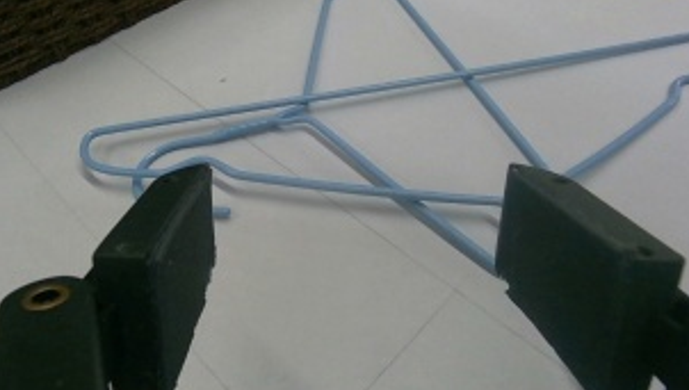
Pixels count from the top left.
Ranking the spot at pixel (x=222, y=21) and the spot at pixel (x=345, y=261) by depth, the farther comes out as the spot at pixel (x=222, y=21).
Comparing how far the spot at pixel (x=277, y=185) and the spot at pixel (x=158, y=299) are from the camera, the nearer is the spot at pixel (x=158, y=299).
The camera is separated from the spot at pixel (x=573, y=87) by 29.3 cm.
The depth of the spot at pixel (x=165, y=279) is 7.1 cm.
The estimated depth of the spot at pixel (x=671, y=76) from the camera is 29.9 cm.
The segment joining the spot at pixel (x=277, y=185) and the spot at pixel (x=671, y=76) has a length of 24.0 cm.
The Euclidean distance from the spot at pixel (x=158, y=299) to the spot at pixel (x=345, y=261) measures 15.5 cm.
